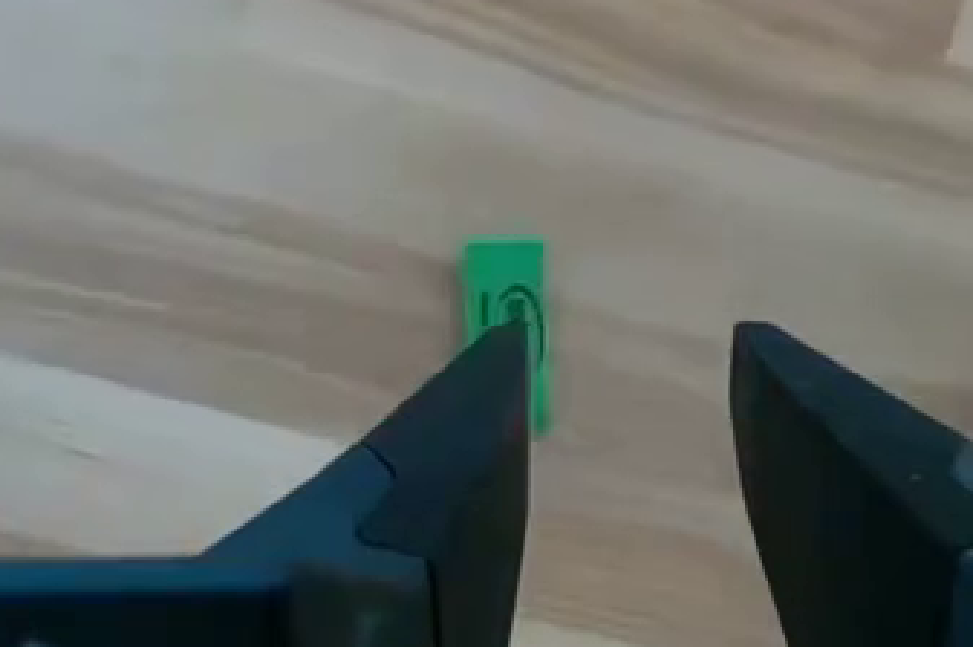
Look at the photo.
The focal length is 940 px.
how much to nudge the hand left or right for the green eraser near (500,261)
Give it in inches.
0.9 left
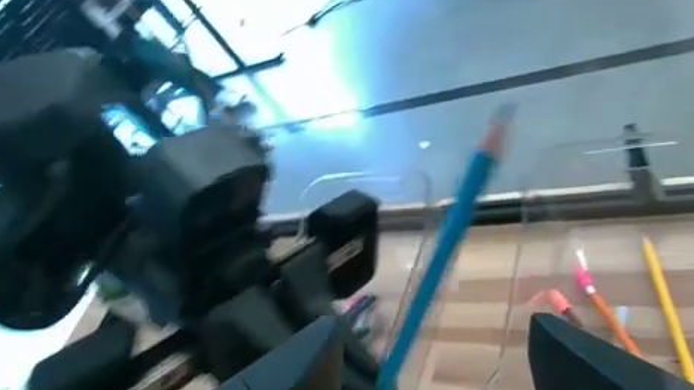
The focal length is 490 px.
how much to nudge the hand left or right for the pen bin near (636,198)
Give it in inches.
8.6 right
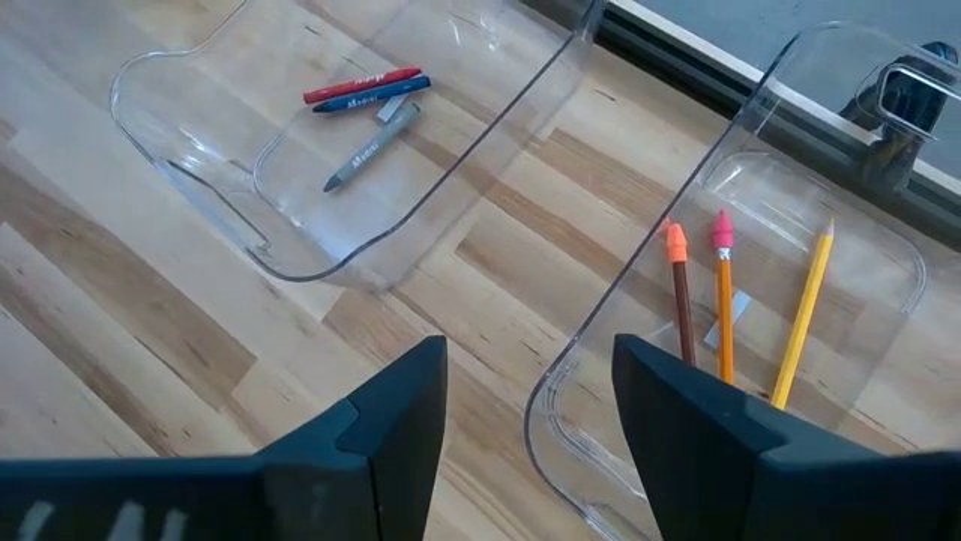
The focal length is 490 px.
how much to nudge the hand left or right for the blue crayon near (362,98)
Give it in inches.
4.1 left
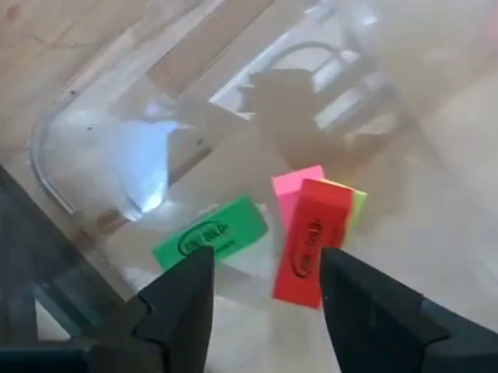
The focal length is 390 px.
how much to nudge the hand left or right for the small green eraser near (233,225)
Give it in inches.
0.5 left
